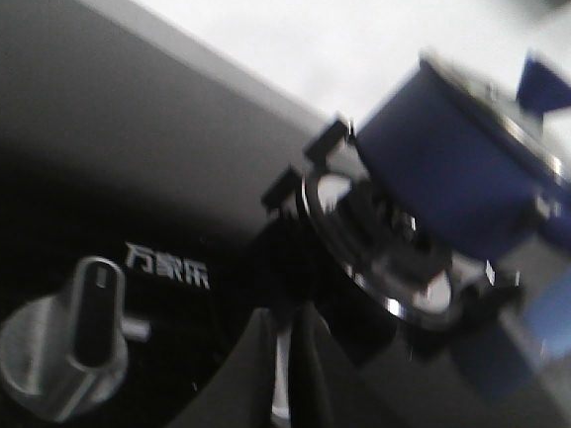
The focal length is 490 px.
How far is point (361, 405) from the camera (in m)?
0.070
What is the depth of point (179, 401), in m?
0.195
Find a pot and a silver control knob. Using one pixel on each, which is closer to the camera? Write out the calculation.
Pot: pixel (444, 165), depth ~ 33.7 cm
Silver control knob: pixel (67, 340), depth ~ 14.1 cm
Depths: 14.1 < 33.7
Closer: silver control knob
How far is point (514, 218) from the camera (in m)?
0.330
